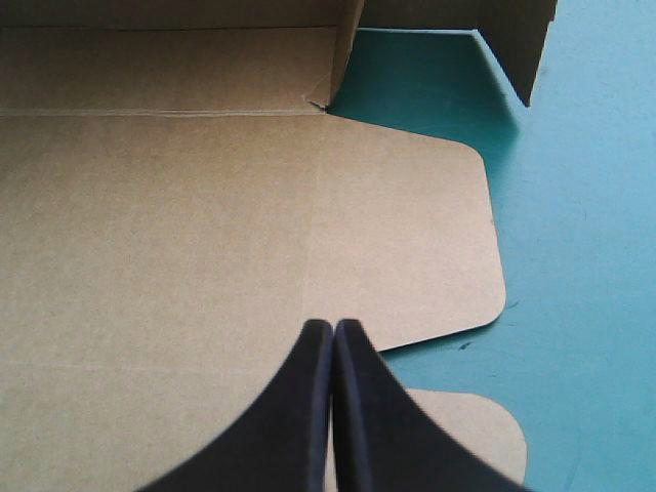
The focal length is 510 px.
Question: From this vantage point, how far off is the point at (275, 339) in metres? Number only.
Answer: 0.244

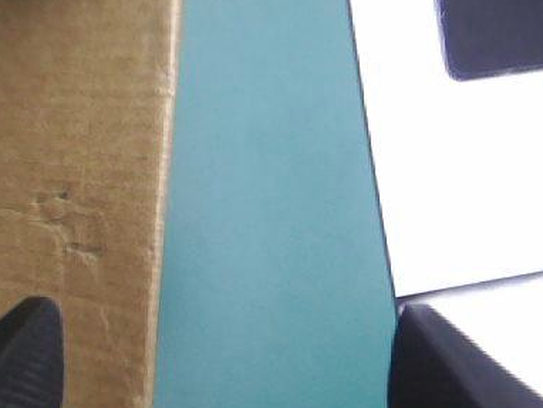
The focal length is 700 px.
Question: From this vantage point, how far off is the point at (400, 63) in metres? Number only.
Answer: 0.358

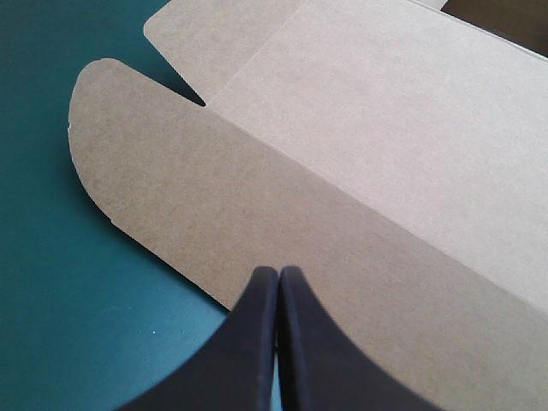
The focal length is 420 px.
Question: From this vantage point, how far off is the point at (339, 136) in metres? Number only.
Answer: 0.294

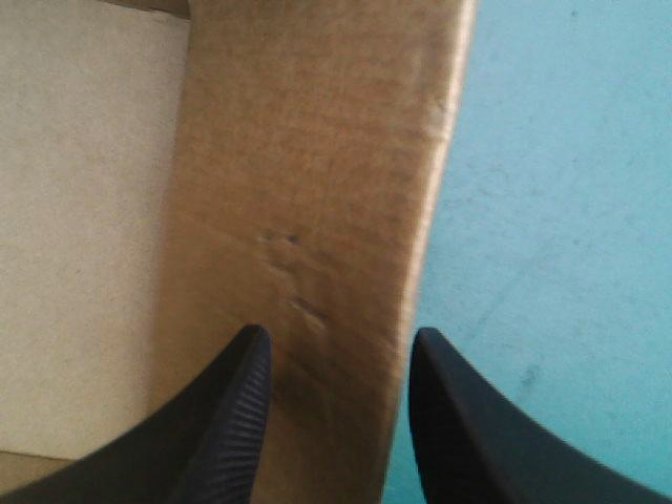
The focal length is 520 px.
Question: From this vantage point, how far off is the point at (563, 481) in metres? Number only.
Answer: 0.065

